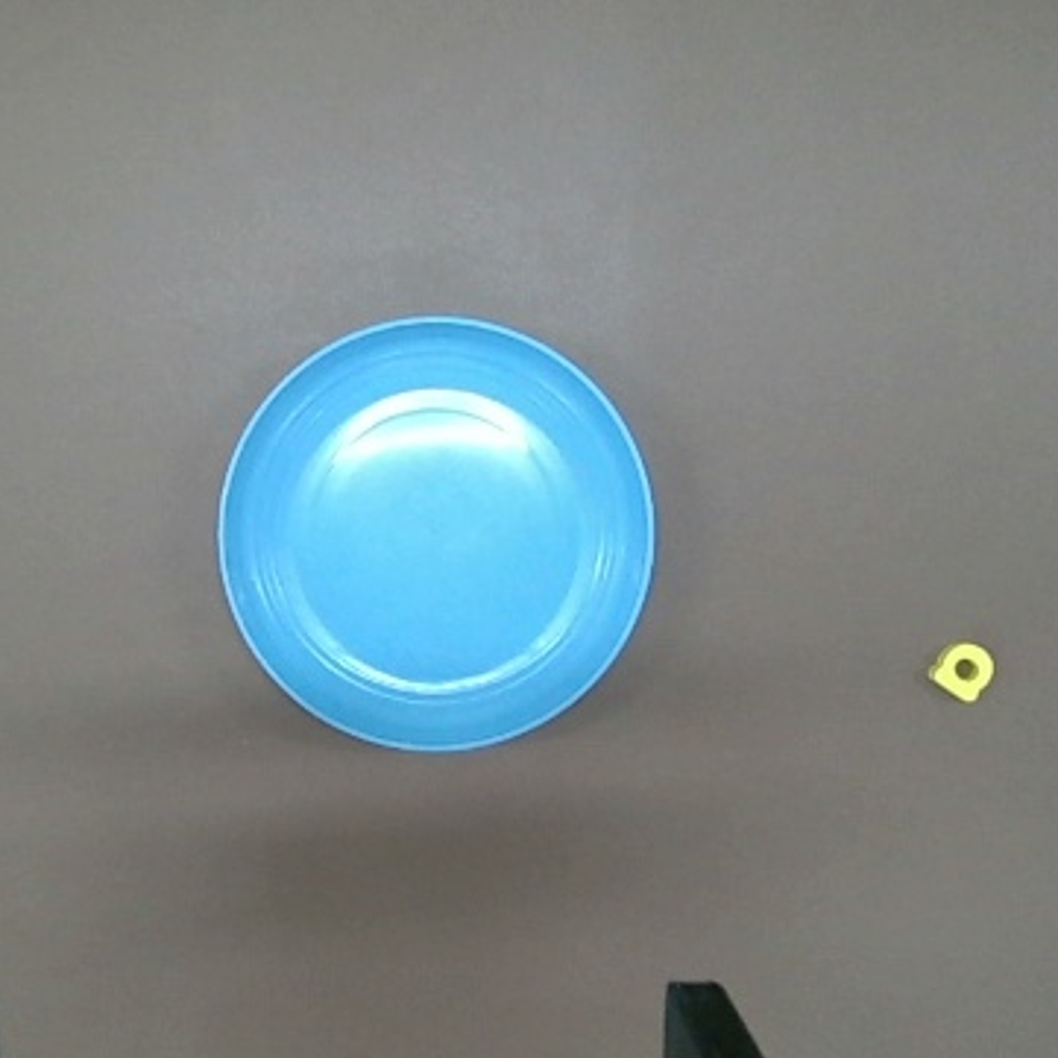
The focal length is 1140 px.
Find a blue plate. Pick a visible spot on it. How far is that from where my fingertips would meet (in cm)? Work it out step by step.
Where the fingertips would meet: pixel (333, 1007), depth ≈ 16.4 cm
Blue plate: pixel (438, 514), depth ≈ 53.4 cm
Ahead = object depth − fingertip depth = 53.4 − 16.4 = 37.0 cm
Right of the fingertips ≈ 2.6 cm
Down from the fingertips ≈ -9.2 cm
Distance = √(ahead² + right² + down²) = √(37.0² + 2.6² + (-9.2)²) = 38.2 cm
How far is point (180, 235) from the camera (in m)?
0.53
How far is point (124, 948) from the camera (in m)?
0.56
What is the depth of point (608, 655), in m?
0.52
